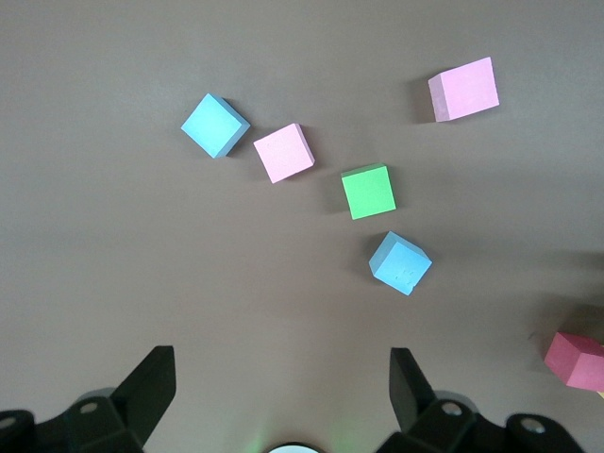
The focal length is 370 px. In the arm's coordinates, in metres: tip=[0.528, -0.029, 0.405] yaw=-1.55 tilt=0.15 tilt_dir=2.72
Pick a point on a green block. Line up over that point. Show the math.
Green block: pixel (368, 189)
Spot straight below the gripper: (314, 212)
Offset right in the picture ≈ 0.075 m
Offset up in the picture ≈ 0.042 m
Picture right, in the arm's axes = (cos(yaw), sin(yaw)) = (cos(-1.55), sin(-1.55)) = (0.021, -1.000)
Picture up, in the arm's axes = (-sin(yaw), cos(yaw)) = (1.000, 0.021)
Move = offset right · picture right + offset up · picture up = 0.075 · (0.021, -1.000) + 0.042 · (1.000, 0.021) = (0.044, -0.074) m
Goal = tip + move = (0.528, -0.029) + (0.044, -0.074) = (0.572, -0.103) m
Length of the move = √(0.044² + (-0.074)²) = 0.086 m
Lined up to begin with (within 0.02 m)? 0.086 ≥ 0.02, so no
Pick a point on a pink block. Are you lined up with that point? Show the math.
Pink block: pixel (464, 90)
Spot straight below the gripper: (314, 212)
Offset right in the picture ≈ 0.191 m
Offset up in the picture ≈ 0.166 m
Picture right, in the arm's axes = (cos(yaw), sin(yaw)) = (cos(-1.55), sin(-1.55)) = (0.021, -1.000)
Picture up, in the arm's axes = (-sin(yaw), cos(yaw)) = (1.000, 0.021)
Move = offset right · picture right + offset up · picture up = 0.191 · (0.021, -1.000) + 0.166 · (1.000, 0.021) = (0.170, -0.188) m
Goal = tip + move = (0.528, -0.029) + (0.170, -0.188) = (0.698, -0.217) m
Length of the move = √(0.170² + (-0.188)²) = 0.253 m
Lined up (within 0.02 m)? 0.253 ≥ 0.02, so no
